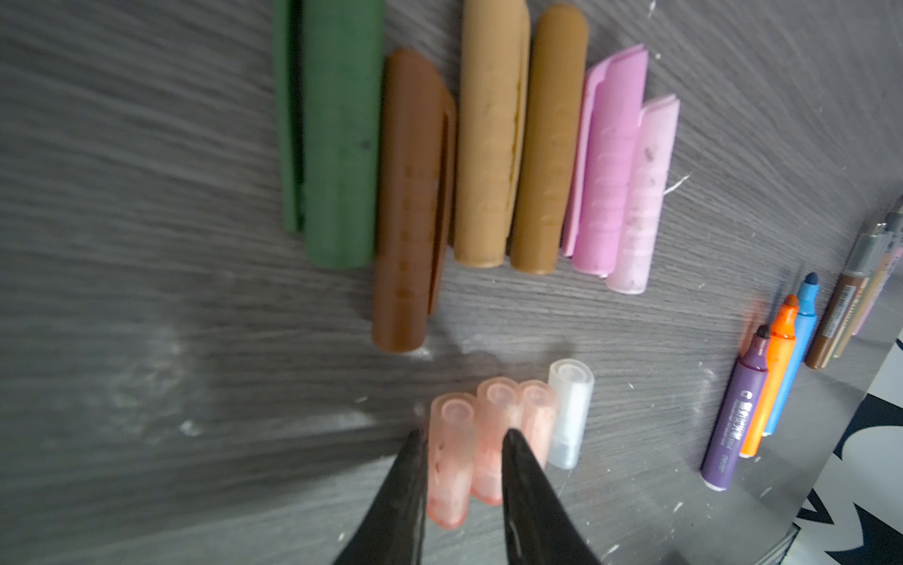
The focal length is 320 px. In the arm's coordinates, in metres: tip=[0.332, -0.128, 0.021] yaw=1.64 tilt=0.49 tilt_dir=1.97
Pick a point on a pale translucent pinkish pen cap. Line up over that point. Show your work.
Pale translucent pinkish pen cap: pixel (628, 281)
Where the gripper would land: (460, 452)
Offset right in the picture ~ 0.064 m
Offset up in the picture ~ 0.040 m
Picture right, in the arm's axes = (cos(yaw), sin(yaw)) = (cos(1.64), sin(1.64)) = (-0.069, 0.998)
Picture up, in the arm's axes = (-sin(yaw), cos(yaw)) = (-0.998, -0.069)
Move = offset right * picture right + offset up * picture up = 0.064 * (-0.069, 0.998) + 0.040 * (-0.998, -0.069) = (-0.044, 0.061) m
Target = tip + move = (0.332, -0.128) + (-0.044, 0.061) = (0.288, -0.067) m
Distance to move = sqrt((-0.044)**2 + 0.061**2) = 0.075 m
Lined up already (within 0.02 m)? 0.075 >= 0.02, so no
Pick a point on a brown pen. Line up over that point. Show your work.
Brown pen: pixel (418, 104)
Where the gripper would land: (460, 452)
Offset right in the picture ~ -0.010 m
Offset up in the picture ~ 0.086 m
Picture right, in the arm's axes = (cos(yaw), sin(yaw)) = (cos(1.64), sin(1.64)) = (-0.069, 0.998)
Picture up, in the arm's axes = (-sin(yaw), cos(yaw)) = (-0.998, -0.069)
Move = offset right * picture right + offset up * picture up = -0.010 * (-0.069, 0.998) + 0.086 * (-0.998, -0.069) = (-0.085, -0.016) m
Target = tip + move = (0.332, -0.128) + (-0.085, -0.016) = (0.247, -0.144) m
Distance to move = sqrt((-0.085)**2 + (-0.016)**2) = 0.086 m
Lined up already (within 0.02 m)? 0.086 >= 0.02, so no
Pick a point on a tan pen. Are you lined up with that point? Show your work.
Tan pen: pixel (562, 30)
Where the gripper would land: (460, 452)
Offset right in the picture ~ 0.024 m
Offset up in the picture ~ 0.103 m
Picture right, in the arm's axes = (cos(yaw), sin(yaw)) = (cos(1.64), sin(1.64)) = (-0.069, 0.998)
Picture up, in the arm's axes = (-sin(yaw), cos(yaw)) = (-0.998, -0.069)
Move = offset right * picture right + offset up * picture up = 0.024 * (-0.069, 0.998) + 0.103 * (-0.998, -0.069) = (-0.104, 0.017) m
Target = tip + move = (0.332, -0.128) + (-0.104, 0.017) = (0.228, -0.111) m
Distance to move = sqrt((-0.104)**2 + 0.017**2) = 0.105 m
Lined up (within 0.02 m)? 0.105 >= 0.02, so no
